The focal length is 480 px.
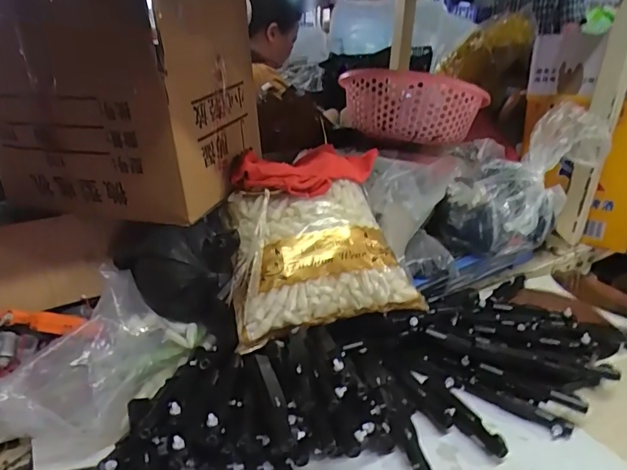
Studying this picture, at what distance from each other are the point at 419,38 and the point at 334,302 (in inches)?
65.46

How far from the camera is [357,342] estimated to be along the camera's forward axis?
0.62 meters

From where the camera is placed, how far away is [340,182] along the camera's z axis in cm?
65.9

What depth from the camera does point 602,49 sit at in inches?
32.93

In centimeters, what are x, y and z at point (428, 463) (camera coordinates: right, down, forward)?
(11.6, 23.1, 48.1)

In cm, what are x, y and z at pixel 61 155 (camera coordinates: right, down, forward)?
(-30.2, -9.6, 57.1)

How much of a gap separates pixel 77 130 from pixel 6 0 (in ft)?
0.48

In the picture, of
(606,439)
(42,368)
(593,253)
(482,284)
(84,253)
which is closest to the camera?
(42,368)

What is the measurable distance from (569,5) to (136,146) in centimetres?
225.6

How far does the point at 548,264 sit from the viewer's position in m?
0.91

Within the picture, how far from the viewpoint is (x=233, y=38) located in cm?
67.4

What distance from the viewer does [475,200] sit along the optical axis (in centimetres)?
74.4

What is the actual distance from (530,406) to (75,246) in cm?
59.8

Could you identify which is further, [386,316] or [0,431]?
[386,316]

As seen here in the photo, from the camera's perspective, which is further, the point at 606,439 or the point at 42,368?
the point at 606,439

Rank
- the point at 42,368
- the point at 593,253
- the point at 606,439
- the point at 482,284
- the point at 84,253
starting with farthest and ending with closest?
1. the point at 593,253
2. the point at 482,284
3. the point at 84,253
4. the point at 606,439
5. the point at 42,368

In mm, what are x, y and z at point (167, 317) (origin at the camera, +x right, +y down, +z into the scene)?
(-179, 101, 585)

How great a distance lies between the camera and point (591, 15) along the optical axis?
214.3 centimetres

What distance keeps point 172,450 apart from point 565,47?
90.0 centimetres

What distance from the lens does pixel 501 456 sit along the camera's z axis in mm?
494

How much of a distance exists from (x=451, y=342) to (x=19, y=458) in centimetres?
50.6

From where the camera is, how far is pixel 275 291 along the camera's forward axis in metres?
0.56

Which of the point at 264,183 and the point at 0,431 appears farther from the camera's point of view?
the point at 264,183
